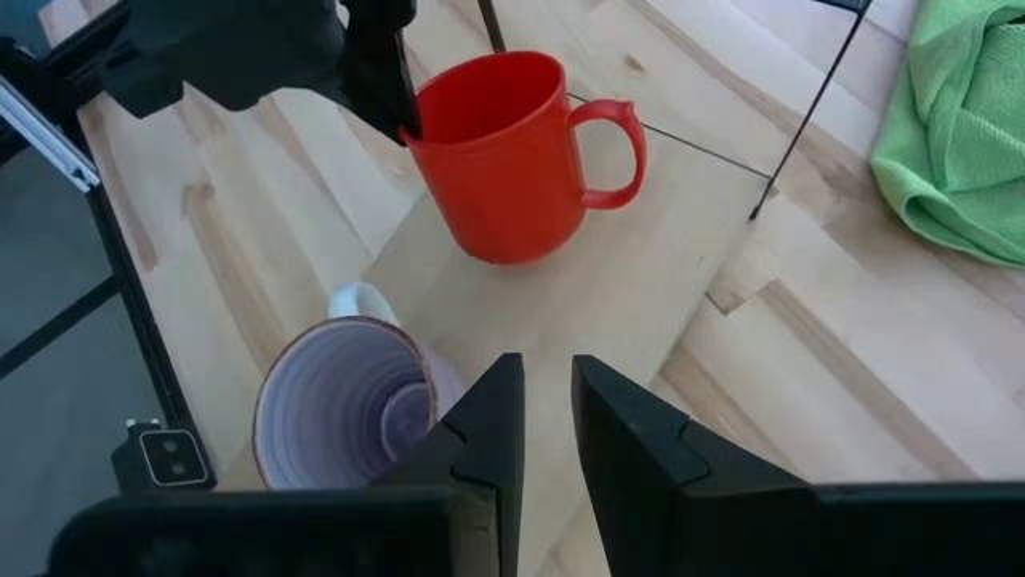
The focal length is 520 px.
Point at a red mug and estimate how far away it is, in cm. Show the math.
Pixel: (505, 153)
Endpoints: (433, 195), (616, 100)
Size in pixels = √((616 - 433)² + (195 - 100)²) = 206 px
Actual size ≈ 10.2 cm
Depth = focal length × actual size / size in pixels = 520 × 10.2 / 206 = 25.7 cm
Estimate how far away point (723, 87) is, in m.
0.395
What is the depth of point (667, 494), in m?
0.064
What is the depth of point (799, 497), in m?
0.042
